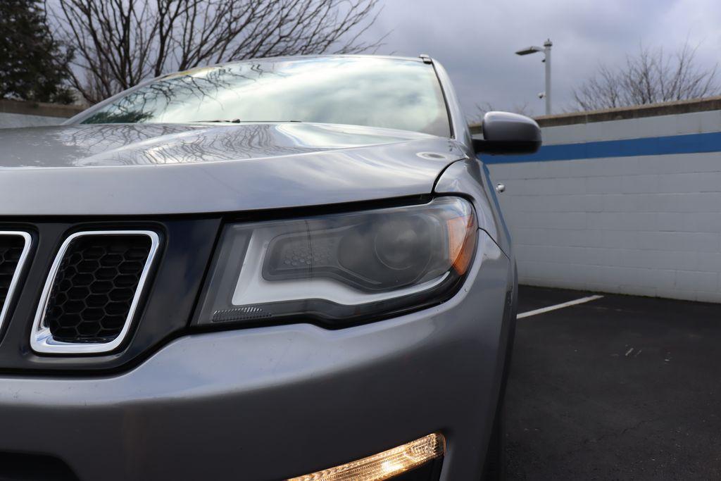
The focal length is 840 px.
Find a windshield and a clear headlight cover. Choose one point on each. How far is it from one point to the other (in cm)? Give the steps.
Windshield: at (290, 94), depth ≈ 247.8 cm
Clear headlight cover: at (341, 264), depth ≈ 154.8 cm
Gap across the image ≈ 50.7 cm
Depth gap = 247.8 - 154.8 = 93.0 cm
Straight-line distance = √(gap across the image² + depth gap²) = √(50.7² + 93.0²) = 105.9 cm
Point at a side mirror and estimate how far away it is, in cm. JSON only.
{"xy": [508, 134], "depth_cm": 238.4}
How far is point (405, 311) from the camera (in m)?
1.524
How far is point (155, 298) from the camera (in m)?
1.466
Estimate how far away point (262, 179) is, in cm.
152.5
